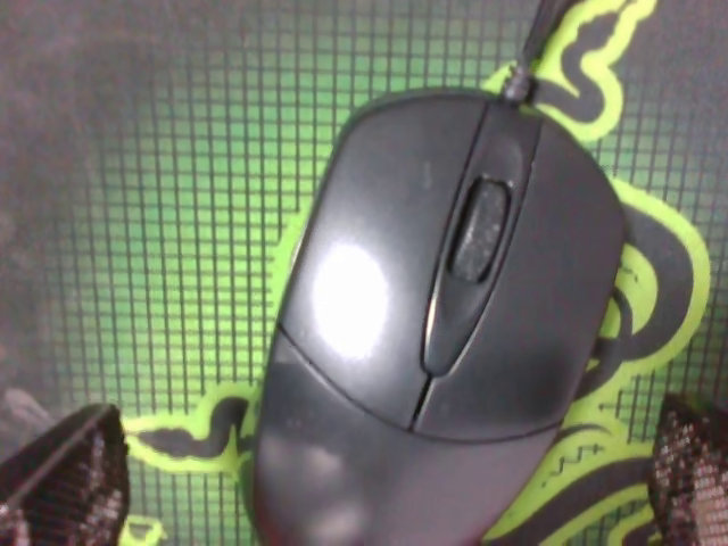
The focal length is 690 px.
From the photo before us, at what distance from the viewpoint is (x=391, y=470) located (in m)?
0.124

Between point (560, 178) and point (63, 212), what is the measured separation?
4.02 inches

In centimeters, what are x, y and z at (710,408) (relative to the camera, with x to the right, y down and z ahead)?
(5.3, 2.1, 10.9)

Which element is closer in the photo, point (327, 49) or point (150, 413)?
point (327, 49)

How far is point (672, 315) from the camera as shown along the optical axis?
0.154 m

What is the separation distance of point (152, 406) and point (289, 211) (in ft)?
0.184

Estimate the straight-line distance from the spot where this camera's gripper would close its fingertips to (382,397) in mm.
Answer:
8

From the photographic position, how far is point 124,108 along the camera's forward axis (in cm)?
14.3

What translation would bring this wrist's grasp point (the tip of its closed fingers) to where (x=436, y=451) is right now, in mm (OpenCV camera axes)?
(10, 2, 4)

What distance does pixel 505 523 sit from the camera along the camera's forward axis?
0.553 feet

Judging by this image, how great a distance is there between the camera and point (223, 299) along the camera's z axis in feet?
0.505

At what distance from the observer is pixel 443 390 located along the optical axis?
0.122 meters

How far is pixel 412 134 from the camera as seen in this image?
4.94 inches

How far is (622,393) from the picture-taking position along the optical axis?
0.159 meters

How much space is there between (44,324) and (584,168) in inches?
4.67

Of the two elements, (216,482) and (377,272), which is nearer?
(377,272)

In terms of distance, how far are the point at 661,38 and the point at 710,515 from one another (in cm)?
9.1

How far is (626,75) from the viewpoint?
142 mm

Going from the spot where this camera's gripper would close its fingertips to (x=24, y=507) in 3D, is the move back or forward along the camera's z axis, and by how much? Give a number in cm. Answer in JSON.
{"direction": "back", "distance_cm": 2.2}

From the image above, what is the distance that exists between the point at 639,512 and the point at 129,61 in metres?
0.153

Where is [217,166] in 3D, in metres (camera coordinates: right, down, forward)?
(-0.031, -0.023, 0.146)

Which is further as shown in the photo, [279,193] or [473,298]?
[279,193]

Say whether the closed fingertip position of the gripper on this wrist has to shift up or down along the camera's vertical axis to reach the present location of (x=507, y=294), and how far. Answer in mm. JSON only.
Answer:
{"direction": "up", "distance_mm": 26}

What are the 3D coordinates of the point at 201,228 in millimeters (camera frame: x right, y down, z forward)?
(-35, -10, 150)
